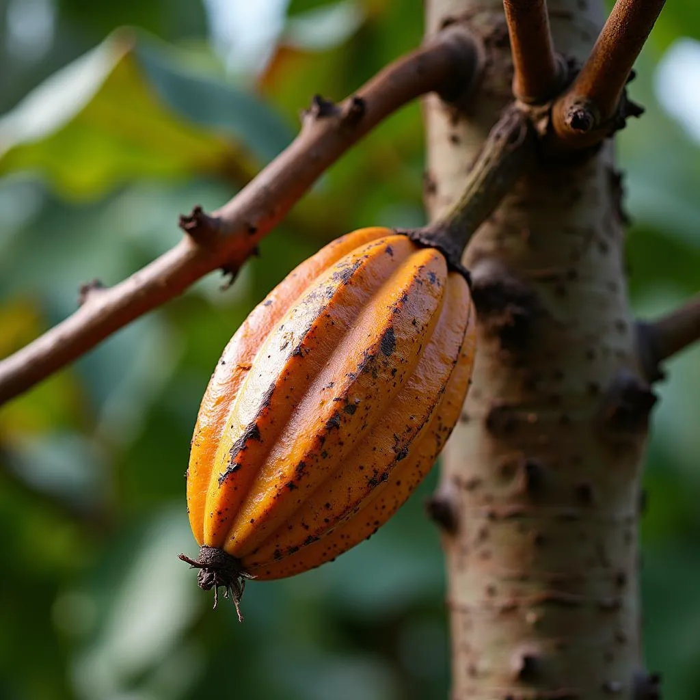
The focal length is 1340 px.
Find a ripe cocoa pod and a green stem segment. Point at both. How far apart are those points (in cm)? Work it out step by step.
Ripe cocoa pod: at (327, 407), depth ≈ 50.9 cm
Green stem segment: at (482, 186), depth ≈ 59.5 cm
Offset in the image plane ≈ 11.7 cm
Depth offset = 59.5 - 50.9 = 8.6 cm
Total distance = √(offset in the image plane² + depth offset²) = √(11.7² + 8.6²) = 14.5 cm
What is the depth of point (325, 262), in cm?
56.2
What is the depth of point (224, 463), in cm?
51.1
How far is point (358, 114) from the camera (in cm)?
59.0
